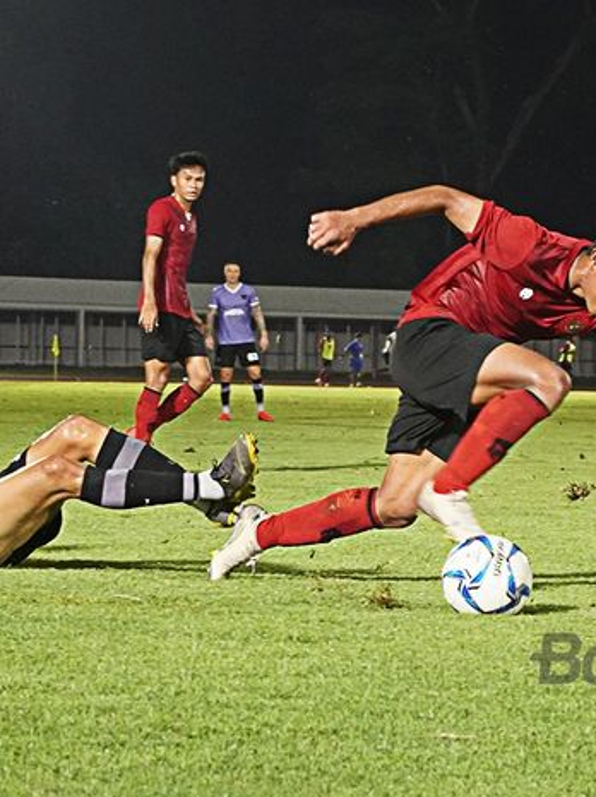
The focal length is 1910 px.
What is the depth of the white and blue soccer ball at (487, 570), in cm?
695.7
